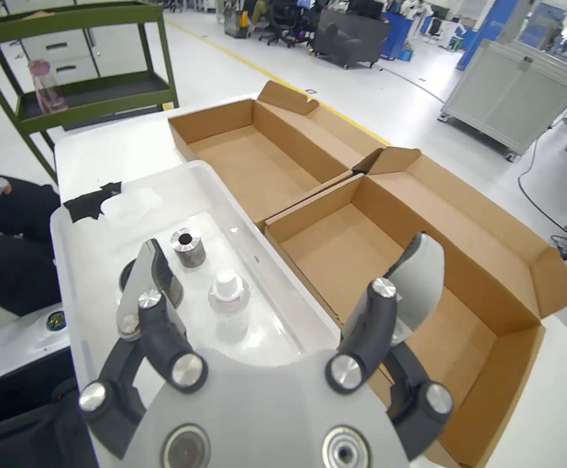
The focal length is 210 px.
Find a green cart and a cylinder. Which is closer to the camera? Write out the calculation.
Green cart: pixel (118, 19), depth ~ 68.6 cm
Cylinder: pixel (188, 247), depth ~ 27.6 cm
Compare the depths: 27.6 < 68.6
Closer: cylinder
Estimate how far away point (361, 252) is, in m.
0.348
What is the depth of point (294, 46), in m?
3.427
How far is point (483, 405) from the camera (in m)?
0.203
